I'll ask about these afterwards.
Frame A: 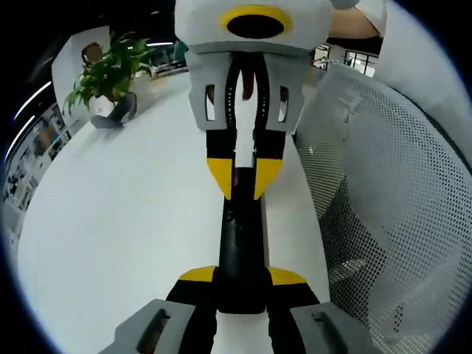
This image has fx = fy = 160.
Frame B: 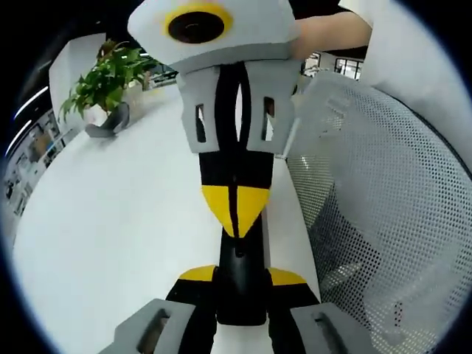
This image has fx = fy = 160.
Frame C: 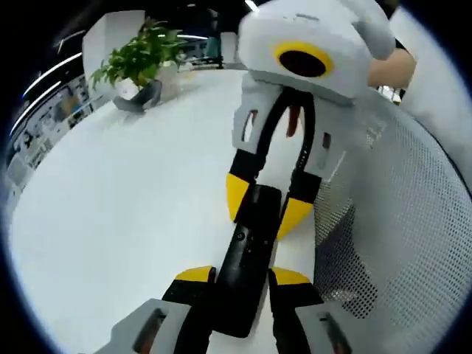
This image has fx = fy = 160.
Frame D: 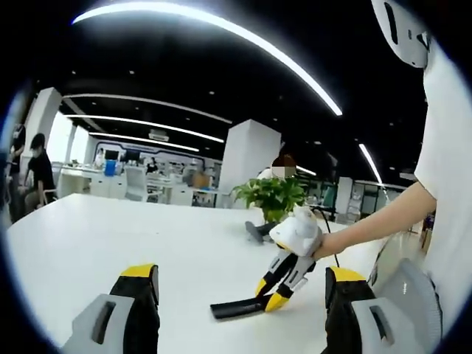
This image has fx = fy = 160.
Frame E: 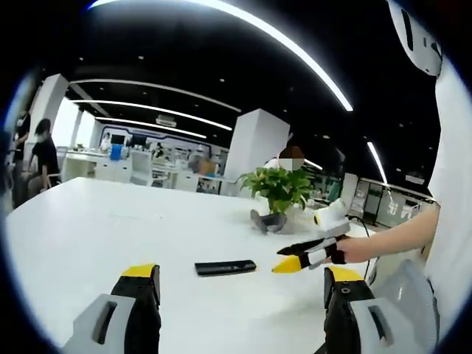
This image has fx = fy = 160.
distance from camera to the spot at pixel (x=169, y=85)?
256.3 cm
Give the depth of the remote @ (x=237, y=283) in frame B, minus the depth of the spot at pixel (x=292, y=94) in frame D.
-195.9 cm
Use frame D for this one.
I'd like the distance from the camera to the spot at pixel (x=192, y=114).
337.9 cm
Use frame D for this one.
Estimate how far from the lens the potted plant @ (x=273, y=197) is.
70.0 cm
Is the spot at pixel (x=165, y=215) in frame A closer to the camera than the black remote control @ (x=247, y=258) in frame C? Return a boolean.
false
